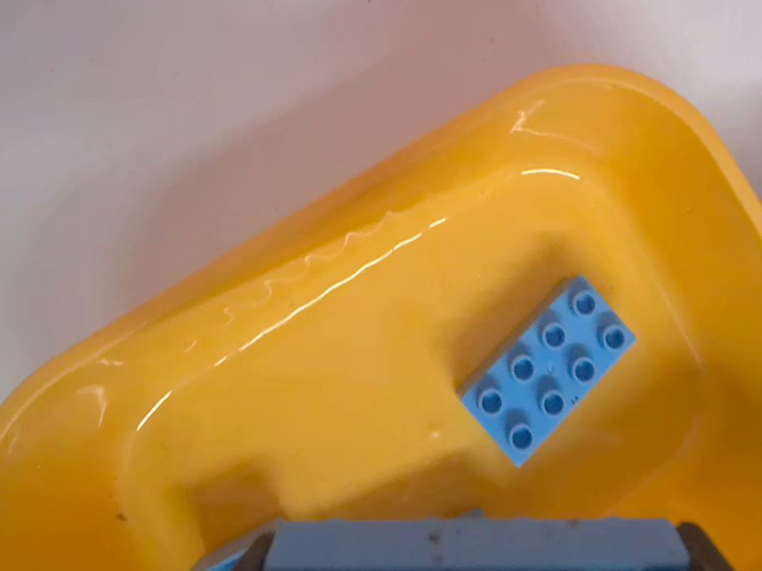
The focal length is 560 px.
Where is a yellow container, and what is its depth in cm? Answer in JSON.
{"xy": [264, 399], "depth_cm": 21.1}
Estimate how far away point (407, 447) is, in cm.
21.6
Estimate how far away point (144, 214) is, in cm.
21.7
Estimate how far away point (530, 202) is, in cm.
22.8
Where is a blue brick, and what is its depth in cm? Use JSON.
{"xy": [573, 340], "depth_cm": 20.6}
